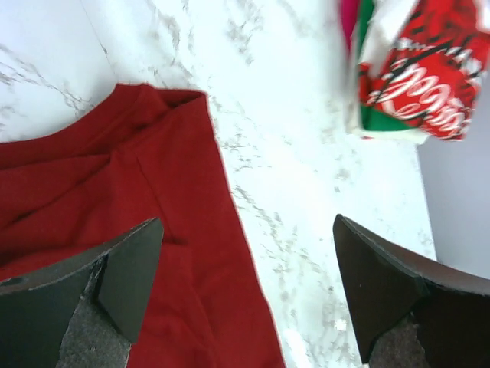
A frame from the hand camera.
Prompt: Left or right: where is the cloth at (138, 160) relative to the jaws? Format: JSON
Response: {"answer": "left"}

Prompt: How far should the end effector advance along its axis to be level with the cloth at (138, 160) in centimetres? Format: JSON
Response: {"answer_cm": 10.6}

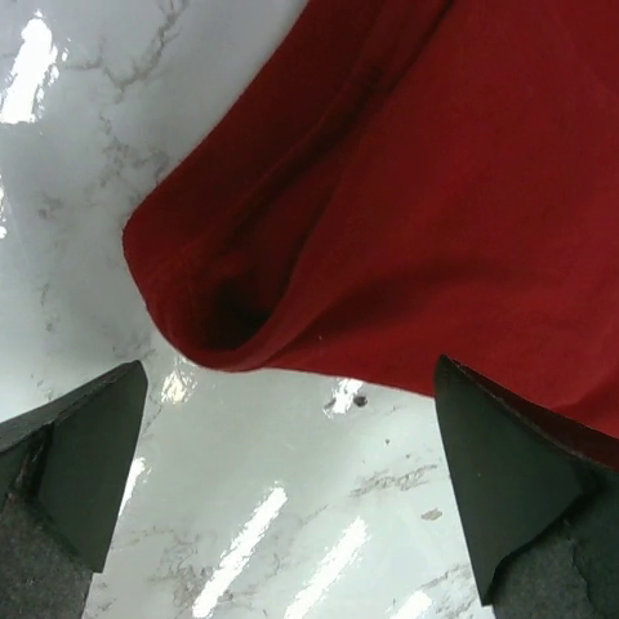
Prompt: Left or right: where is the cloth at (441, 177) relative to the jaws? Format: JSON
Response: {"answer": "right"}

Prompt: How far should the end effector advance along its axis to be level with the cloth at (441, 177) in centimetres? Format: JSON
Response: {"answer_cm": 4.5}

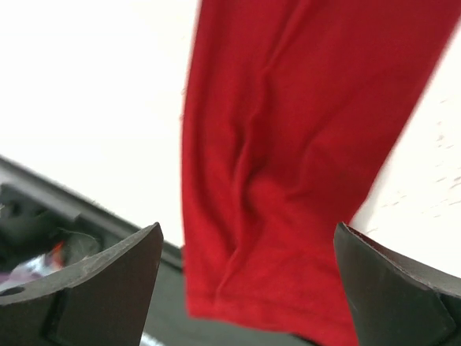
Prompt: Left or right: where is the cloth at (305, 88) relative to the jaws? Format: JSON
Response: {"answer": "right"}

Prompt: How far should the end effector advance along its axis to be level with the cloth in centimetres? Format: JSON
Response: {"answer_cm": 14.7}

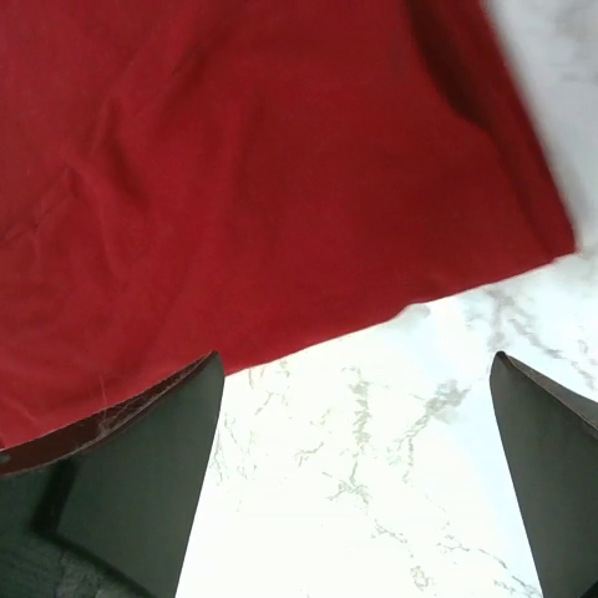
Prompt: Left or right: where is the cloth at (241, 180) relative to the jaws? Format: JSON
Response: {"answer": "left"}

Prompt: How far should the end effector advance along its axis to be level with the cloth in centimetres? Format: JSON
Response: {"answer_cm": 9.4}

